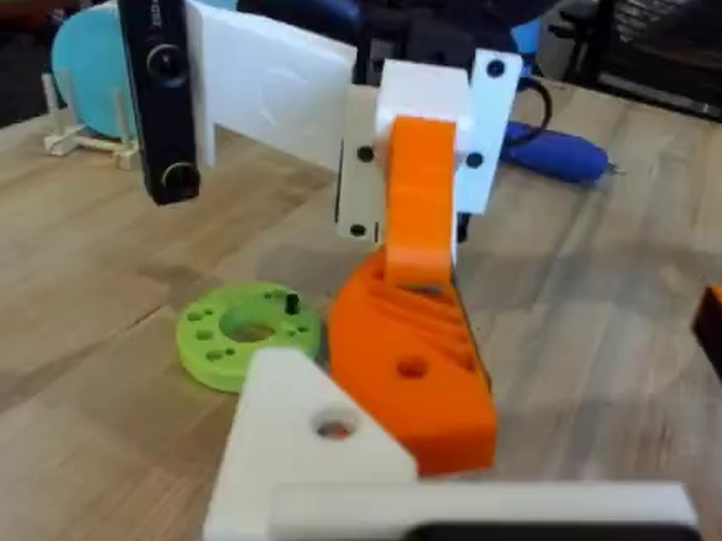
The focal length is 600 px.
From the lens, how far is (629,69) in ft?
5.32

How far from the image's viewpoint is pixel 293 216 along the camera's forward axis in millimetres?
546

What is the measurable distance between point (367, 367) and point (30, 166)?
568 millimetres

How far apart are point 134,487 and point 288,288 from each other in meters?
0.16

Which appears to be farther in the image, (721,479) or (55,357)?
(55,357)

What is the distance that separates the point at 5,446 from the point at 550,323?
35.6 cm

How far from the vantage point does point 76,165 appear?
59.5 cm

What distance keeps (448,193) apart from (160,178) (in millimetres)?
227

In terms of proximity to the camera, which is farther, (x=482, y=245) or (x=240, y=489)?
(x=482, y=245)

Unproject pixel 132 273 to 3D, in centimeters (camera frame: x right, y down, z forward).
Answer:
(-16.9, 0.3, 46.7)

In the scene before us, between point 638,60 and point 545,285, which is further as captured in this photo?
point 638,60

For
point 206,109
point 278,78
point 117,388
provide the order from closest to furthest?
point 278,78
point 206,109
point 117,388

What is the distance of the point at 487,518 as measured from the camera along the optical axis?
3.41 inches

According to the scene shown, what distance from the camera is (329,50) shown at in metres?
0.28

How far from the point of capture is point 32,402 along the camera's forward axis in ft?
1.20

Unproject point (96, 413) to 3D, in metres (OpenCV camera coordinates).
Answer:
(-0.151, 0.082, 0.360)

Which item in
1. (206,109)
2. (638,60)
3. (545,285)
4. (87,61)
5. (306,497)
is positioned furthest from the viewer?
(638,60)

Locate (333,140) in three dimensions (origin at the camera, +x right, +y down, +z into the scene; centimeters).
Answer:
(-1.3, -6.4, 29.6)

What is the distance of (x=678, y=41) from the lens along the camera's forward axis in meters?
1.52

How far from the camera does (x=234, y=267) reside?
479 mm

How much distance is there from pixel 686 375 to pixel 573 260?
0.15 m

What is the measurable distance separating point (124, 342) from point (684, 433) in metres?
0.37

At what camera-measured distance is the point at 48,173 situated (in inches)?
22.82
